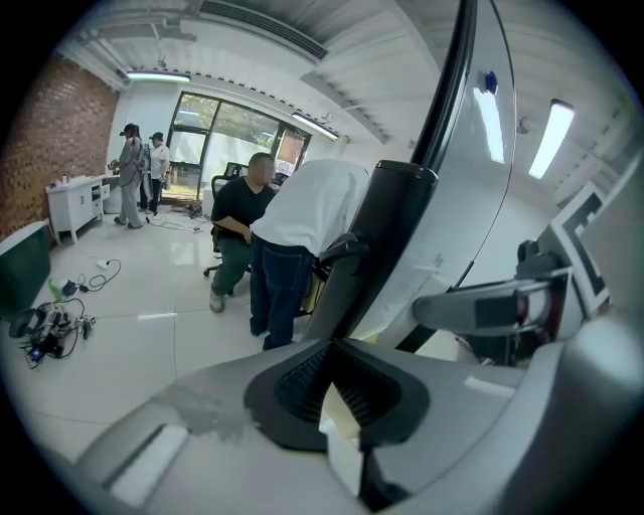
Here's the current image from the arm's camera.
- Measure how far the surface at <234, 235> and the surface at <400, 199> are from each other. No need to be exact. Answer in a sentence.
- The vector from the surface at <234, 235> to the surface at <400, 199> has a length of 133 cm.
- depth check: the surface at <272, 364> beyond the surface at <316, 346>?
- nope
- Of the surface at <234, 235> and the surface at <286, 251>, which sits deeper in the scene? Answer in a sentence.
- Checking the surface at <234, 235> against the surface at <286, 251>, the farther from the camera turns out to be the surface at <234, 235>.
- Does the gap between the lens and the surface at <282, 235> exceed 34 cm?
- yep
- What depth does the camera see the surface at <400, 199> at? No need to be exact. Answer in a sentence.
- Along the camera's viewing axis, the surface at <400, 199> is 10 cm out.
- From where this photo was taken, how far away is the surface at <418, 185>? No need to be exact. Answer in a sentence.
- The surface at <418, 185> lies at roughly 9 cm from the camera.
